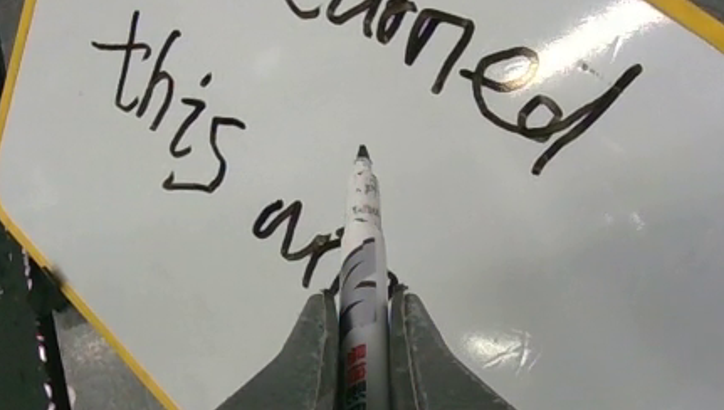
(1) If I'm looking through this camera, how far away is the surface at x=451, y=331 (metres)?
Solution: 0.257 metres
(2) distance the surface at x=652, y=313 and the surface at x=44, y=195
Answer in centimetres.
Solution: 30.0 centimetres
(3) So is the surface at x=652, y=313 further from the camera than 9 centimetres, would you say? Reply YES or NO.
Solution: YES
